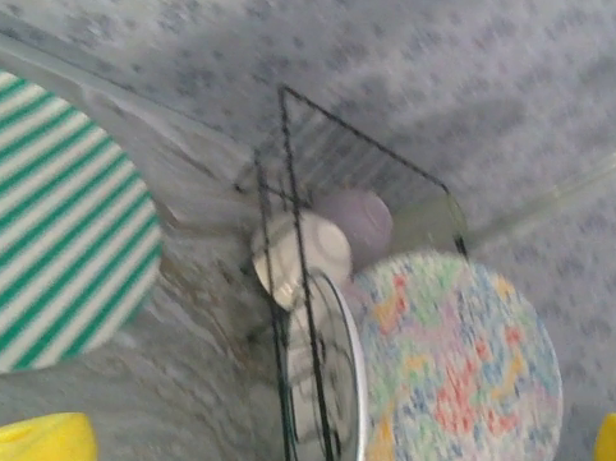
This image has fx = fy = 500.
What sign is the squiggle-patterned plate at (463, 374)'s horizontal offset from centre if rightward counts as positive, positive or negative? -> Positive
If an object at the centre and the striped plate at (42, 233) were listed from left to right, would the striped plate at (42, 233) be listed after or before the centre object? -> Before
